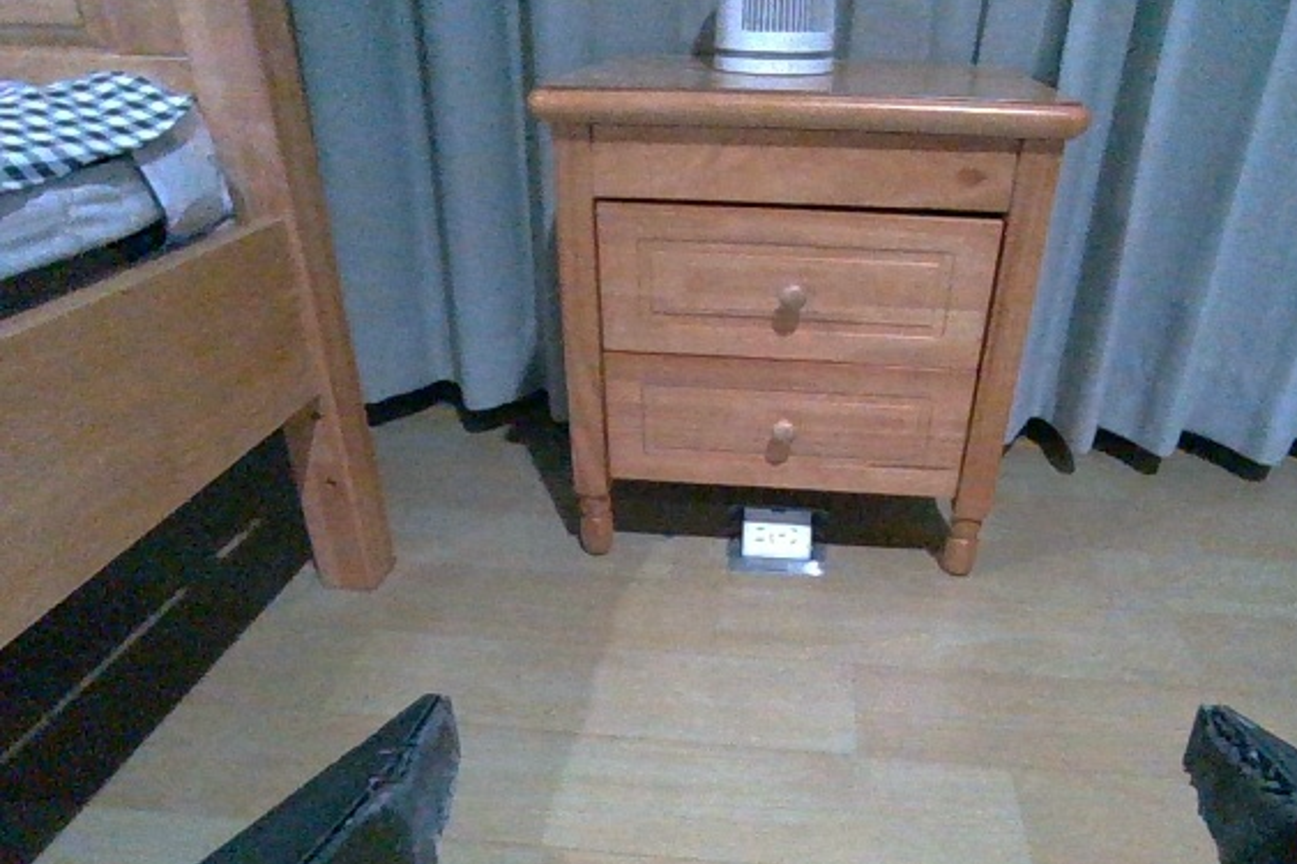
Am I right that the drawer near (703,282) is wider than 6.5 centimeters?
yes
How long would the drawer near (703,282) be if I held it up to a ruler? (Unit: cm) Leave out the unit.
36.8
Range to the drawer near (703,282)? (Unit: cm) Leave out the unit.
87.5
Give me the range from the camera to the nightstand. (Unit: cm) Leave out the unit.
85.9
